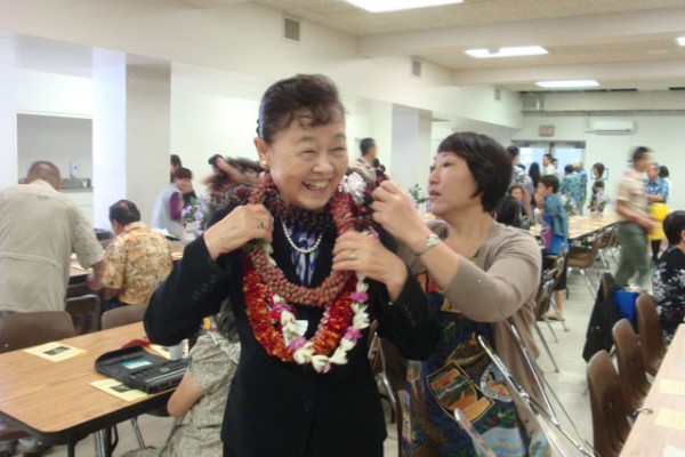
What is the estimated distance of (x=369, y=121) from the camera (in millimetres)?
13758

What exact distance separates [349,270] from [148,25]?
15.7 feet

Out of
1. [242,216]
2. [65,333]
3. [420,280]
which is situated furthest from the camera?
[65,333]

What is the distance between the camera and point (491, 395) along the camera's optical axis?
1400 mm

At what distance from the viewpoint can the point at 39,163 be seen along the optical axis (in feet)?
13.4

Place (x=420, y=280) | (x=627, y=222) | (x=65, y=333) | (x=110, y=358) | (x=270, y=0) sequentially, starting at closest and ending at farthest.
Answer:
1. (x=420, y=280)
2. (x=110, y=358)
3. (x=65, y=333)
4. (x=627, y=222)
5. (x=270, y=0)

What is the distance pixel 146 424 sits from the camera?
11.6 feet

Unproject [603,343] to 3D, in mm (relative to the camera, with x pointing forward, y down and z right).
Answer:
(3824, 764, 1737)

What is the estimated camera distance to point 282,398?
110 centimetres

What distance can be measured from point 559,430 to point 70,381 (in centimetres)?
180

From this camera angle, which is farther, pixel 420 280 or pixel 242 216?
pixel 420 280

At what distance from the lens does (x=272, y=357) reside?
1123 mm

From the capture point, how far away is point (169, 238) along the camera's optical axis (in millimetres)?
5785

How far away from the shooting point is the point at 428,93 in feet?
31.6

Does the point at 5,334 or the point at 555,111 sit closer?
the point at 5,334

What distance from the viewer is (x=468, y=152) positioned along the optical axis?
1490mm

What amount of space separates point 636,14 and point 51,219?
19.8 feet

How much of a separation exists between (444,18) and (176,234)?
388 centimetres

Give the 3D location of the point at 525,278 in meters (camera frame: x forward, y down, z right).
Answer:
(1.32, 0.11, 0.42)

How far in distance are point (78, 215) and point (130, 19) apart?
211 centimetres

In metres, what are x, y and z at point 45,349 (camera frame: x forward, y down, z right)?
(2.56, 0.54, -1.32)

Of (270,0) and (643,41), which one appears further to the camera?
(643,41)

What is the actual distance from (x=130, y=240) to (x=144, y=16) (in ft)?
7.79
